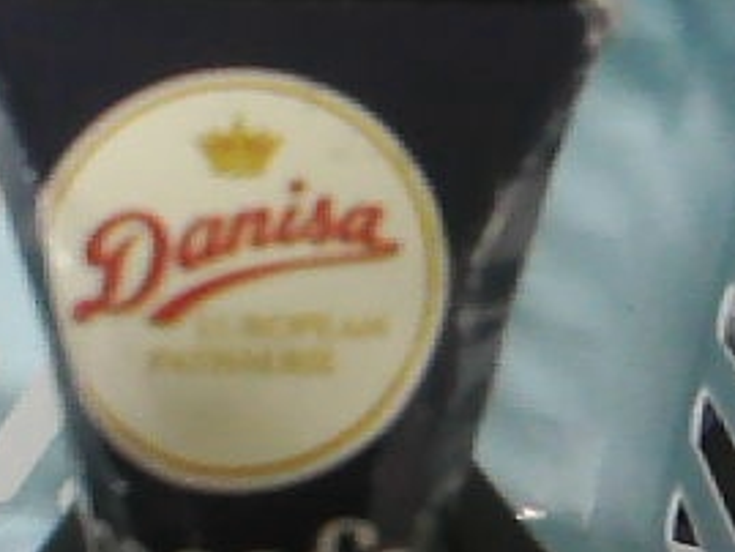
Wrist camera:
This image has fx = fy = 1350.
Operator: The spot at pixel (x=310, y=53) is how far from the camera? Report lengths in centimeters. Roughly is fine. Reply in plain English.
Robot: Seen from the camera, the spot at pixel (x=310, y=53) lies at a depth of 7 cm.
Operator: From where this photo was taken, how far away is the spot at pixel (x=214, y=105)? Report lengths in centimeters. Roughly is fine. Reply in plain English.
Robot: The distance from the camera to the spot at pixel (x=214, y=105) is 7 cm.
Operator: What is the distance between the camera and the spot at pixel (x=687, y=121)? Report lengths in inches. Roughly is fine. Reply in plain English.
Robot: Along the camera's viewing axis, the spot at pixel (x=687, y=121) is 9 in out.
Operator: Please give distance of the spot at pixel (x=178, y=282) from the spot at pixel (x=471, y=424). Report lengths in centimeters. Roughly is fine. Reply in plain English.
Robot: The distance from the spot at pixel (x=178, y=282) to the spot at pixel (x=471, y=424) is 2 cm.
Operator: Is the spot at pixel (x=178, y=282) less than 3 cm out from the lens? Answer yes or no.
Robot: no
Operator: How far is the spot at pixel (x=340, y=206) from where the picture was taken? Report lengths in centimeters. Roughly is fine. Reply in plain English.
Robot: From the lens, the spot at pixel (x=340, y=206) is about 7 cm away.
